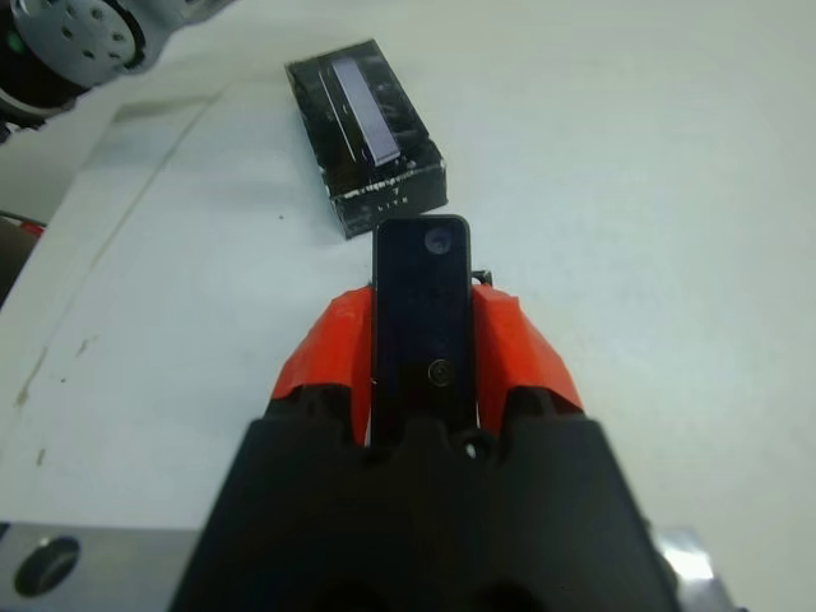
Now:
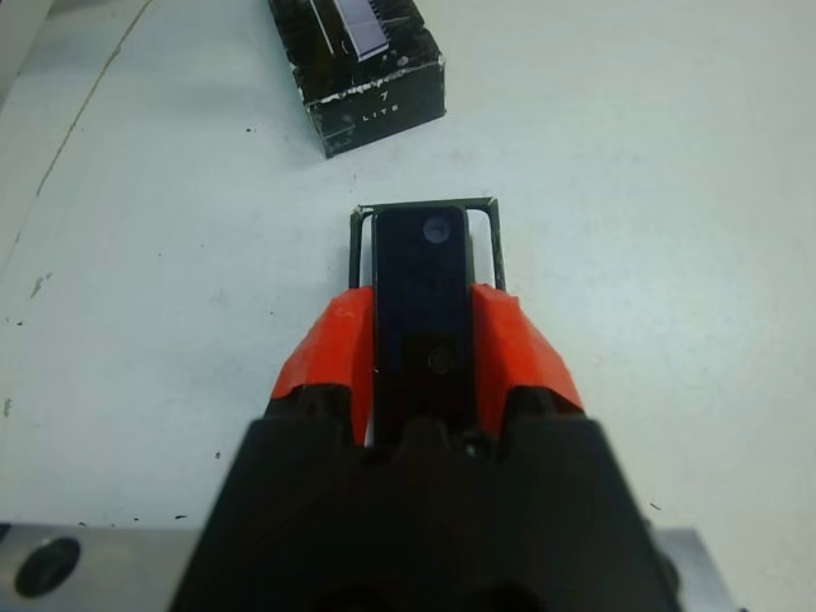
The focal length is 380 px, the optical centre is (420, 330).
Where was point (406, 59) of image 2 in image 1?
[413, 163]
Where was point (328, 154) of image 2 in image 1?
[347, 237]
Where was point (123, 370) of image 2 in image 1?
[153, 423]
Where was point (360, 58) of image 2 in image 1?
[376, 162]
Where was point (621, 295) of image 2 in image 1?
[608, 354]
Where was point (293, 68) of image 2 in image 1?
[322, 170]
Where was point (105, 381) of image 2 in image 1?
[135, 434]
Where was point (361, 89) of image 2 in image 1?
[377, 187]
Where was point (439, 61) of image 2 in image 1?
[441, 164]
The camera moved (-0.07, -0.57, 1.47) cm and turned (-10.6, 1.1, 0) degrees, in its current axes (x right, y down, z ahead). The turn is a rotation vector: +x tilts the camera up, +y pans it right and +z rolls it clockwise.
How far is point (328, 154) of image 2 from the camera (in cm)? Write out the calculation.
In image 1: (347, 237)
Lens distortion: small
Without the rotation = (347, 237) rotated by (10.6, -1.1, 0) degrees = (334, 157)
Parallax in x = 334 - 328 = 6 px, too small to triangulate
Depth ≈ 15.4 cm
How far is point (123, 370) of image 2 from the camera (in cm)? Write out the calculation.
In image 1: (153, 423)
Lens distortion: small
Without the rotation = (153, 423) rotated by (10.6, -1.1, 0) degrees = (150, 352)
Parallax in x = 150 - 123 = 27 px
Pixels from centre = 150 - 420 = -270 px
Depth = (focal length * move right - pixels from centre * move ahead) / parallax = (380 * (-0.07) - (-270) * 1.47) / 27 = (-26.6 - (-396.9)) / 27 = 370.3 / 27 = 13.7 cm
